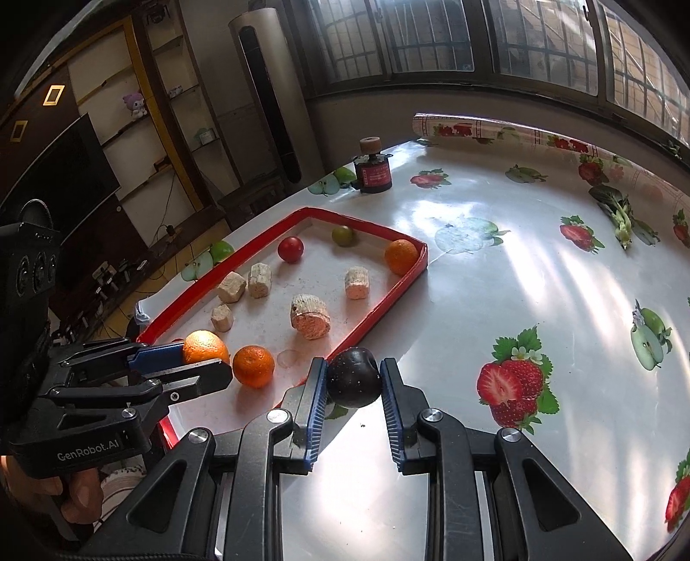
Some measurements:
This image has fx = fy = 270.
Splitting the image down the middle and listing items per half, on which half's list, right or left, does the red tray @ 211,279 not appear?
Right

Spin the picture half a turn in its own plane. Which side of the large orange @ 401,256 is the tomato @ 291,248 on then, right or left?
Right

